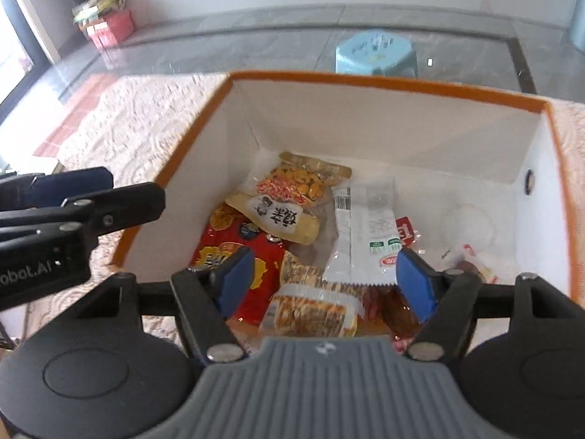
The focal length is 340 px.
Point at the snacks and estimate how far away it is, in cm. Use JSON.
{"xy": [286, 213], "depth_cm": 30.7}
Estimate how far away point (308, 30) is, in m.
1.39
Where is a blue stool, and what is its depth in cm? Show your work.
Location: (376, 53)
Edges: (335, 51), (416, 55)
Span in pixels = √((416 - 335)² + (55 - 51)²) = 81 px
Actual span ≈ 24.1 cm
Distance from the camera = focal length × actual span / span in pixels = 340 × 24.1 / 81 = 101.2 cm
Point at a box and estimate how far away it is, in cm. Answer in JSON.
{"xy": [378, 121], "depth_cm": 30.5}
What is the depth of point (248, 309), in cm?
25.8
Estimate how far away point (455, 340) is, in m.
0.06
